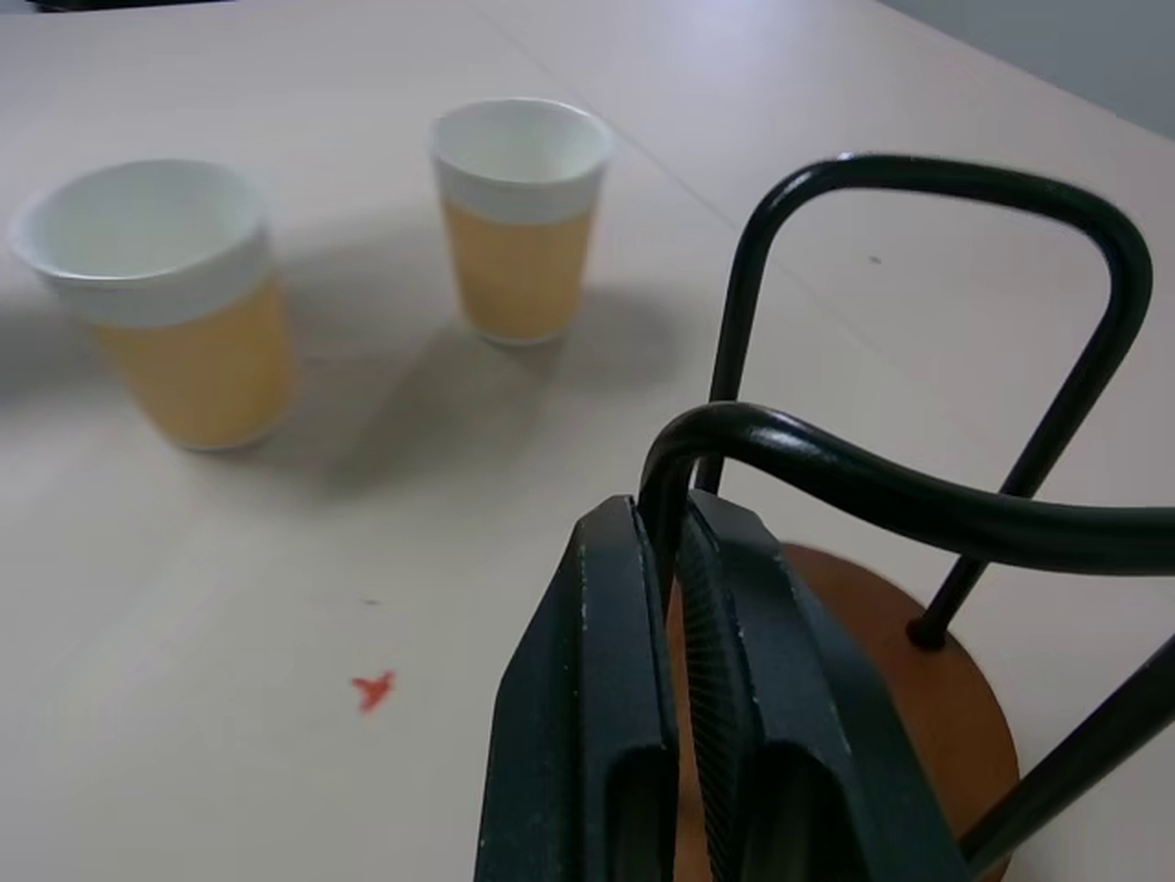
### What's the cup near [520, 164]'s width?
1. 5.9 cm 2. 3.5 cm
1.

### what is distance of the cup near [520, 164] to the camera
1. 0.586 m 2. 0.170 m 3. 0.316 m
3.

